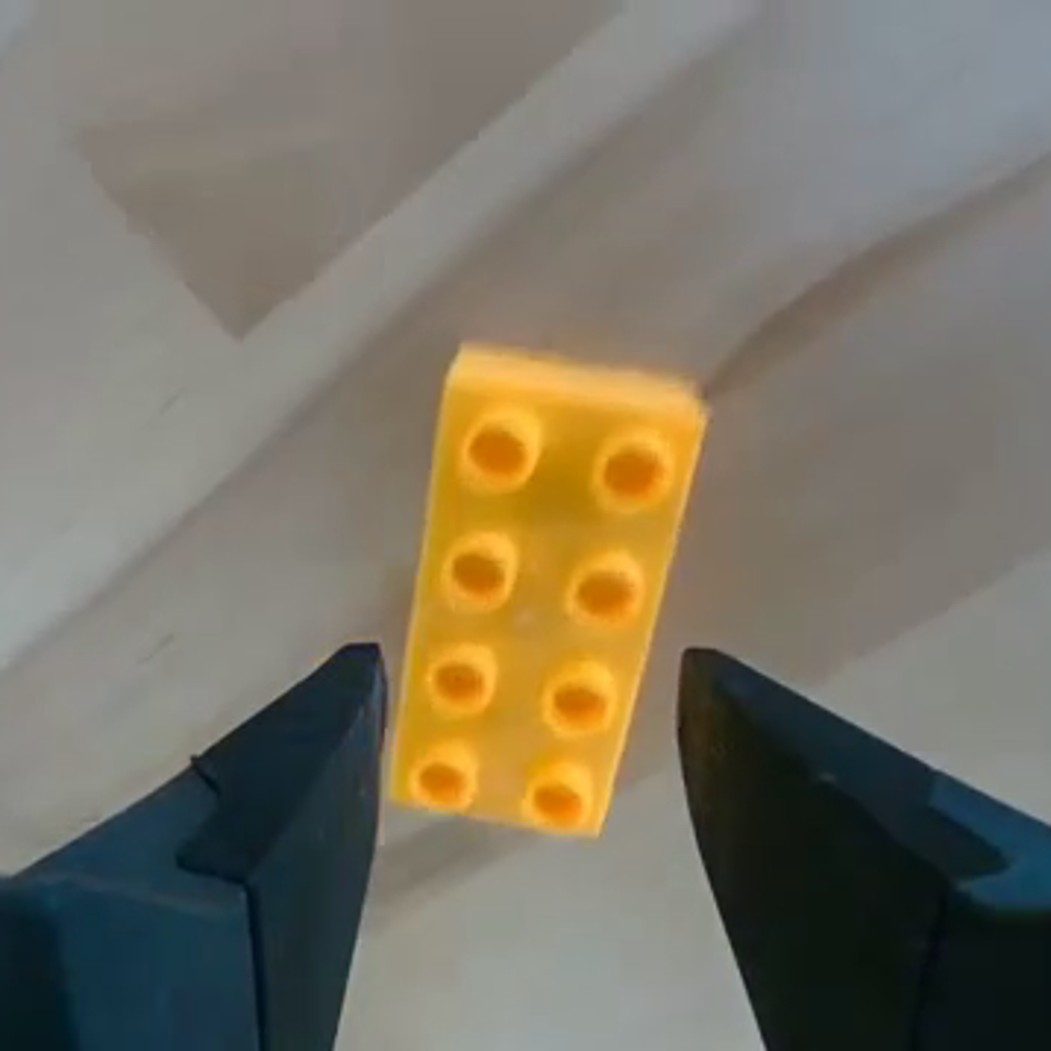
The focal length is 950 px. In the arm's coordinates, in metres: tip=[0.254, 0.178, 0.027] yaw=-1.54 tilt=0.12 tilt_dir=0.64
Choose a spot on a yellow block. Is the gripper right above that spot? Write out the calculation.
Yellow block: at (553, 597)
Going straight down, the gripper lands at: (526, 659)
Gap right in the image: about 0.003 m
Gap up in the image: about 0.009 m
Image right, in the arm's axes = (cos(yaw), sin(yaw)) = (cos(-1.54), sin(-1.54)) = (0.031, -1.000)
Image up, in the arm's axes = (-sin(yaw), cos(yaw)) = (1.000, 0.031)
Move = gap right * image right + gap up * image up = 0.003 * (0.031, -1.000) + 0.009 * (1.000, 0.031) = (0.009, -0.003) m
Goal = tip + move = (0.254, 0.178) + (0.009, -0.003) = (0.263, 0.175) m
Length of the move = sqrt(0.009^2 + (-0.003)^2) = 0.009 m
Lined up (within 0.02 m)? 0.009 < 0.02, so yes
